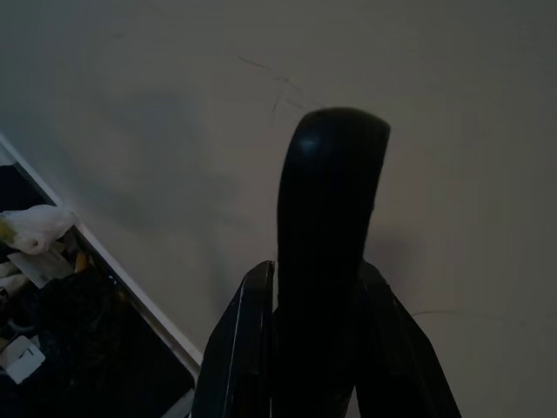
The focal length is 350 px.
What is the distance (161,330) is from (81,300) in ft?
0.547

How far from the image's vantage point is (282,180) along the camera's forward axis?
2.51 inches

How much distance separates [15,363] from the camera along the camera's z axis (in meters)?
0.666

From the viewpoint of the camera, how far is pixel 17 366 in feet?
2.177

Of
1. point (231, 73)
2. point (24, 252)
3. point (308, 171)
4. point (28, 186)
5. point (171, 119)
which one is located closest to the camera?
point (308, 171)

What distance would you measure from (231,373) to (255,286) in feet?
0.090

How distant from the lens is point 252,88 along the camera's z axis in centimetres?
22.1

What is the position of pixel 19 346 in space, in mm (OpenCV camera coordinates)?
(-510, 275, 683)

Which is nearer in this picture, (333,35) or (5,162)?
(333,35)

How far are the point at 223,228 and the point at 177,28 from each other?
17.6cm

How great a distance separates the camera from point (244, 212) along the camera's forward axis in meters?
0.301

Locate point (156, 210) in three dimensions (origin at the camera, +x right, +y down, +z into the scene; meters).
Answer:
(-0.152, 0.006, 0.430)

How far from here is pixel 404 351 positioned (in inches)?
2.67

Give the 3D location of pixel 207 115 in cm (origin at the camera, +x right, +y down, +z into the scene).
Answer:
(-5.5, -6.8, 26.7)

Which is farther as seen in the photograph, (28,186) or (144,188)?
(28,186)

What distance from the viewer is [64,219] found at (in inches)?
30.42

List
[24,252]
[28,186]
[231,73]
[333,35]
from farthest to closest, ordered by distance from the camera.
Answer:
1. [28,186]
2. [24,252]
3. [231,73]
4. [333,35]

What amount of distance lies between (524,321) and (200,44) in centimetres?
24.9

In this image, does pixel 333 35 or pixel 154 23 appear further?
pixel 154 23

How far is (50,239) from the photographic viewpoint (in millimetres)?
752

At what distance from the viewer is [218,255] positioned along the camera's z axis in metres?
0.375

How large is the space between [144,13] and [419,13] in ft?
0.667

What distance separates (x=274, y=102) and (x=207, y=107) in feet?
0.228
